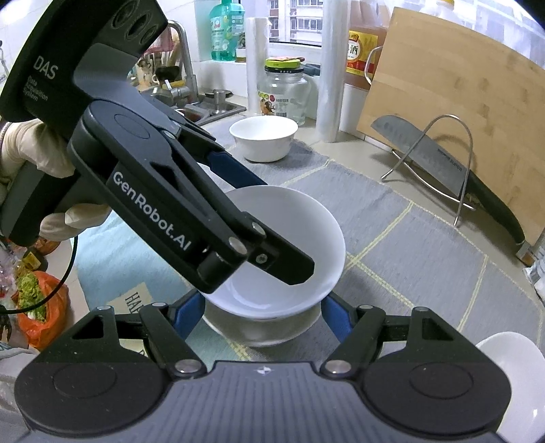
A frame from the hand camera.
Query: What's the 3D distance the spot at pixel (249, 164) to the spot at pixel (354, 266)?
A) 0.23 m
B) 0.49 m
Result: A
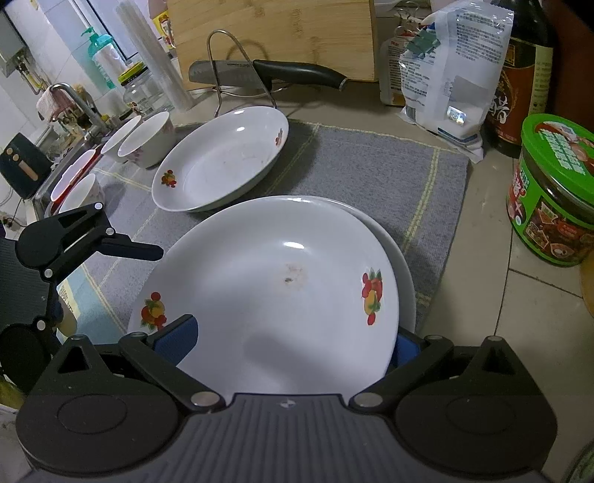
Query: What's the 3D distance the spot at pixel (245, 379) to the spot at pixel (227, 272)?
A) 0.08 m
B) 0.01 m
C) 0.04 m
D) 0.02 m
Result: A
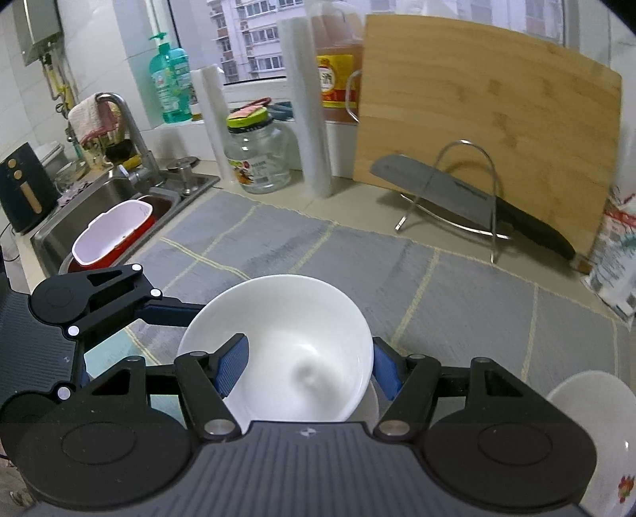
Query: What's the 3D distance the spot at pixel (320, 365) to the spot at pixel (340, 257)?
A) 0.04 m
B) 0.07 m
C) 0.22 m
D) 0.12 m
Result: C
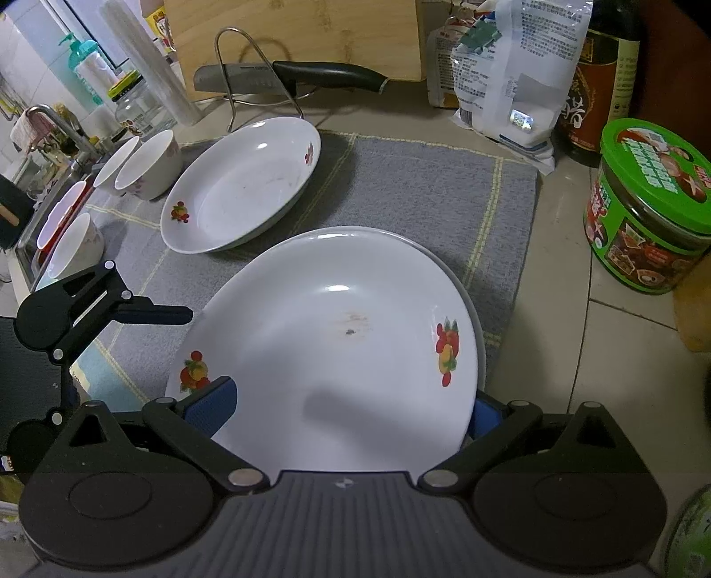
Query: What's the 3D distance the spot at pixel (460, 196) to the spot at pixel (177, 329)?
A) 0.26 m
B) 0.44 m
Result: A
